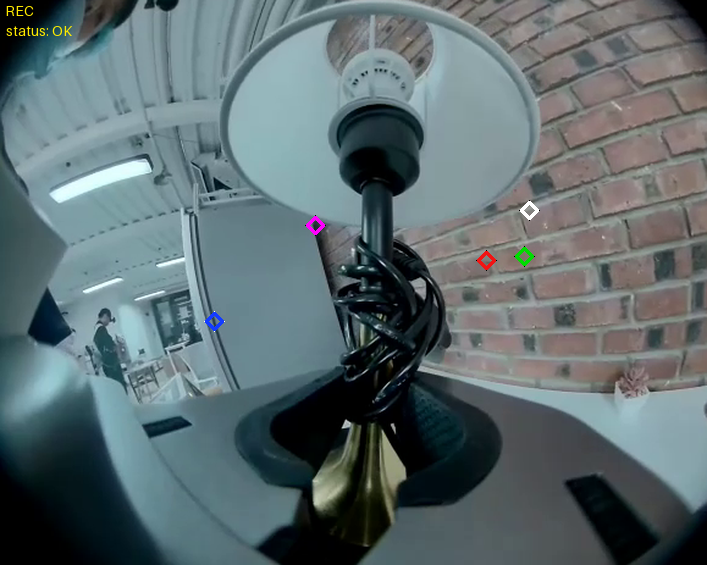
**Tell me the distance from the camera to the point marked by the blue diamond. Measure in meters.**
0.61

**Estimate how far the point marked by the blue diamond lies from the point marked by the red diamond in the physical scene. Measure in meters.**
0.87

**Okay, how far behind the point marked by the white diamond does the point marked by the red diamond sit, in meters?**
0.09

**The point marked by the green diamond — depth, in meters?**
0.25

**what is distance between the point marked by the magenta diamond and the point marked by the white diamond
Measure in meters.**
0.94

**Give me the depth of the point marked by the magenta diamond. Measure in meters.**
0.99

